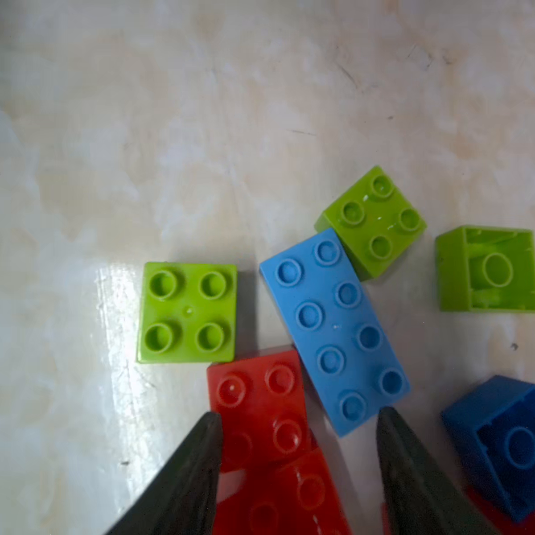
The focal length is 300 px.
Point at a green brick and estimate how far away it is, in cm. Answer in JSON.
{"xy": [487, 273], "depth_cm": 12.4}
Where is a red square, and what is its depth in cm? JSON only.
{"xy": [255, 387], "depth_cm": 10.1}
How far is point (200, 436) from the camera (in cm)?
8.2
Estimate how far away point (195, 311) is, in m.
0.103
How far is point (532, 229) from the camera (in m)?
0.151
